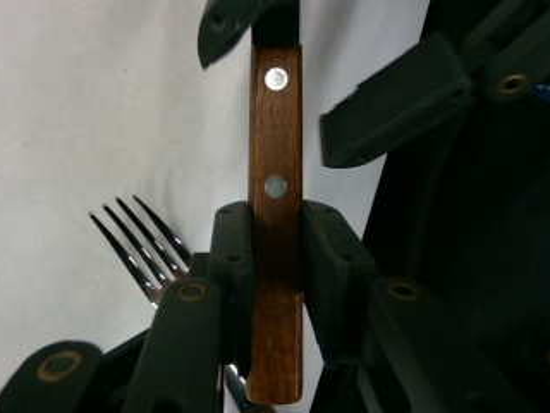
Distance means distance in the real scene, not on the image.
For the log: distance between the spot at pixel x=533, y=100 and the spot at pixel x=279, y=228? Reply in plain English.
As the crow flies, the spot at pixel x=533, y=100 to the spot at pixel x=279, y=228 is 0.201 m.

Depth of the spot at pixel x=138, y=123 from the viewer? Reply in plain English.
Seen from the camera, the spot at pixel x=138, y=123 lies at a depth of 0.145 m.

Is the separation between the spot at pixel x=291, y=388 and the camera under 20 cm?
yes

